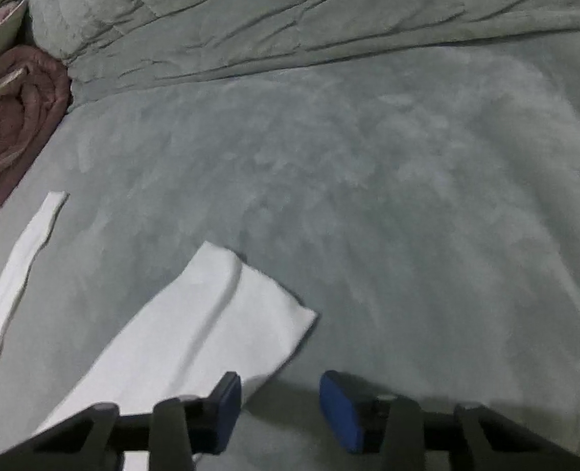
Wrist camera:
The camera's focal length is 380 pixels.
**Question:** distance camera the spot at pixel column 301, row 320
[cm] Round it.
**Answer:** 17 cm

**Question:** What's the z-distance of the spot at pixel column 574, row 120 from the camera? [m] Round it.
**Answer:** 0.15 m

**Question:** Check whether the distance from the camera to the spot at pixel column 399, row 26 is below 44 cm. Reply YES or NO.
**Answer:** YES

